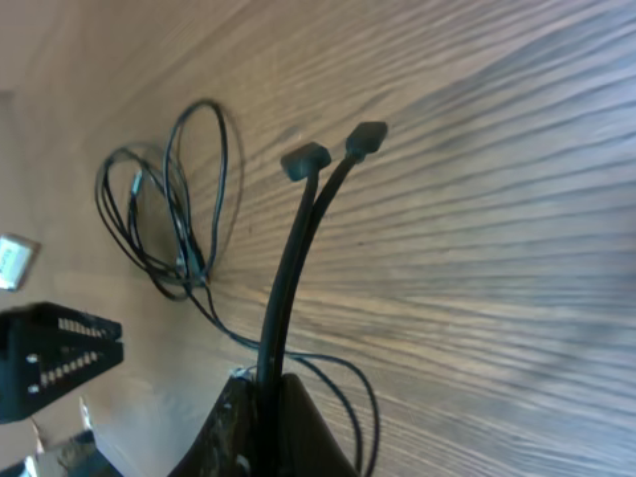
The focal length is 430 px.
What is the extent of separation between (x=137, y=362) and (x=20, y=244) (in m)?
0.36

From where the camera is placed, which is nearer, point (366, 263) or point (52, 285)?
point (366, 263)

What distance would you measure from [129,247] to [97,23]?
10.85 inches

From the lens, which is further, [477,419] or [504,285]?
[477,419]

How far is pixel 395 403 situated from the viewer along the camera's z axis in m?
0.29

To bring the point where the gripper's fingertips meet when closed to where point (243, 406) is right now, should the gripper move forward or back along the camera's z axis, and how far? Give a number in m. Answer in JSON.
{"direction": "back", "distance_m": 0.020}

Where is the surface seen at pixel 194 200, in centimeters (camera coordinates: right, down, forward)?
(-12.1, -3.7, 40.8)

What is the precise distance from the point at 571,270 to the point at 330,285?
149mm

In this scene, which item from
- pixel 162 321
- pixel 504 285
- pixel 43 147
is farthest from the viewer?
pixel 43 147

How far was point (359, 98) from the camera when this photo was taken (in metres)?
0.26

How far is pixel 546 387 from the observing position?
219mm

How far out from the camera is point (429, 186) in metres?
0.24

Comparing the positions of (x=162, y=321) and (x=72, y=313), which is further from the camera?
(x=162, y=321)

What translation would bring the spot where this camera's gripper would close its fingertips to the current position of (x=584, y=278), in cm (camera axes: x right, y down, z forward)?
(12.5, -1.7, 10.4)

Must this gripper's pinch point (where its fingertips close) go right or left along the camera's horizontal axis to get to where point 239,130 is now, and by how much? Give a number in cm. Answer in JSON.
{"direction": "left", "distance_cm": 5.4}

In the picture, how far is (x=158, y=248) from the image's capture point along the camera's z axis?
489 mm

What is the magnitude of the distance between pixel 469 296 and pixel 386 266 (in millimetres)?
53

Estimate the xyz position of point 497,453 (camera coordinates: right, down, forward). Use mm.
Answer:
(98, 118, 245)

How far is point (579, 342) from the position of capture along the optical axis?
0.672ft

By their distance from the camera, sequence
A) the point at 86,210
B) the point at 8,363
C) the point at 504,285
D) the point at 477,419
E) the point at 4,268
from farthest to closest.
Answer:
the point at 86,210
the point at 4,268
the point at 8,363
the point at 477,419
the point at 504,285

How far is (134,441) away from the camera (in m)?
0.72

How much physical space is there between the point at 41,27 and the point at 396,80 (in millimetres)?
658

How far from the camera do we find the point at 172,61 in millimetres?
385

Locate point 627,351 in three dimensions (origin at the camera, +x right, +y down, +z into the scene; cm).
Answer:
(12.9, 4.8, 19.3)

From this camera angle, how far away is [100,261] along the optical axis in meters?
0.65

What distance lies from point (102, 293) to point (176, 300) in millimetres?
269

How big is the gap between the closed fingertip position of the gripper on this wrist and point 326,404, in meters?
0.26
